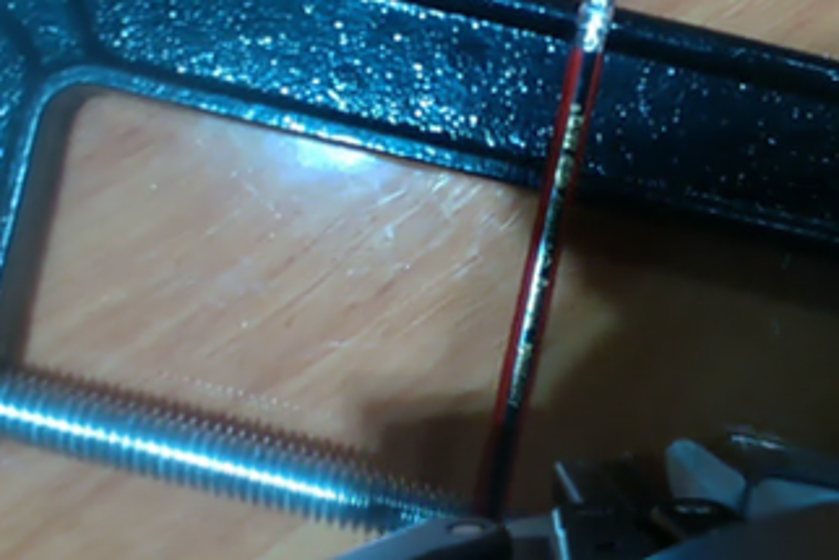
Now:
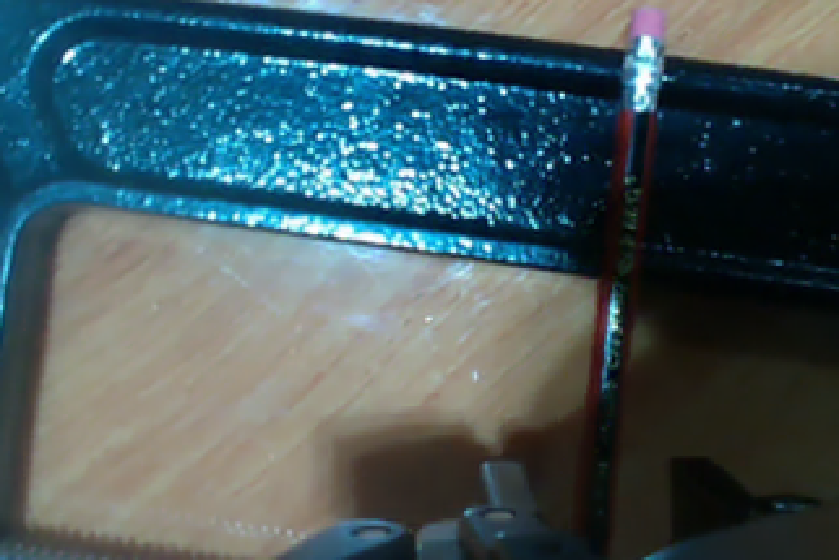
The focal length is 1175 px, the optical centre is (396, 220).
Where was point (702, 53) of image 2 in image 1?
[648, 8]
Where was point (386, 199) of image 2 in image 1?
[365, 108]
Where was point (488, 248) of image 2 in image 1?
[449, 157]
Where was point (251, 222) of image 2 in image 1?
[247, 117]
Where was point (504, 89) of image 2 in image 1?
[475, 23]
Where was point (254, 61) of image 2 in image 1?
out of view
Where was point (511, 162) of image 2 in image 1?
[476, 87]
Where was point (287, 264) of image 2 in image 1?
[274, 157]
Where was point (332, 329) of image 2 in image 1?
[307, 219]
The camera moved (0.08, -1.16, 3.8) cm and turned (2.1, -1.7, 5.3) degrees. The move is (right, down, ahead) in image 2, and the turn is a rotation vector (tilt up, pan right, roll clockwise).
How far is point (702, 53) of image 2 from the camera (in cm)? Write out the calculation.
Same point in image 1: (648, 8)
Lens distortion: small
With the camera's turn undone = (648, 8) rotated by (-2.1, 1.7, -5.3) degrees = (664, 27)
Parallax in x = 664 − 702 = -38 px
Pixels from centre = 664 − 396 = 268 px
Depth = (focal length × move right − pixels from centre × move ahead) ÷ parallax = (1175 × 0.08 − 268 × 3.8) ÷ (-38) = (94 − 1018.4) ÷ (-38) = -924.4 ÷ (-38) = 24.3 cm
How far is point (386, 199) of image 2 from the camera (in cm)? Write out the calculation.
Same point in image 1: (365, 108)
Lens distortion: small
With the camera's turn undone = (365, 108) rotated by (-2.1, 1.7, -5.3) degrees = (392, 153)
Parallax in y = 153 − 199 = -46 px
Pixels from centre = 153 − 220 = -67 px
Depth = (focal length × move down − pixels from centre × move ahead) ÷ parallax = (1175 × (-1.16) − (-67) × 3.8) ÷ (-46) = (-1363 − (-254.6)) ÷ (-46) = -1108.4 ÷ (-46) = 24.1 cm
